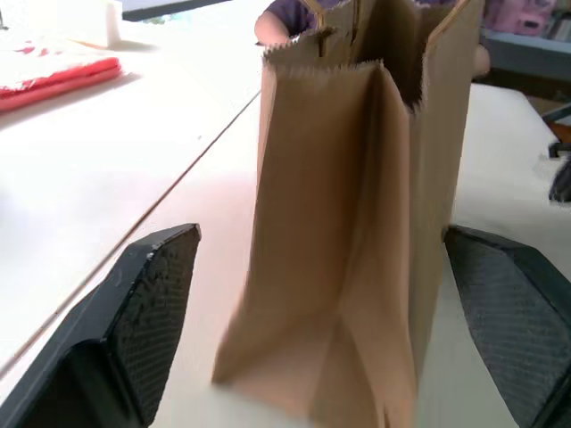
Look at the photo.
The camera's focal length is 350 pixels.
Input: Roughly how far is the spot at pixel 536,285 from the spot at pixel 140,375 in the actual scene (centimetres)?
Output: 7.5
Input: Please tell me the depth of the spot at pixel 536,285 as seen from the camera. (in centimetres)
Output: 6.5
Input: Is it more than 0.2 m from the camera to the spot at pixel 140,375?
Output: no
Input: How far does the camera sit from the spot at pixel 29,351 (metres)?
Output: 0.171
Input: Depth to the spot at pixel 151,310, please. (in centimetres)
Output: 6.8
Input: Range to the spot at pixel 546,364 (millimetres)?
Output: 61
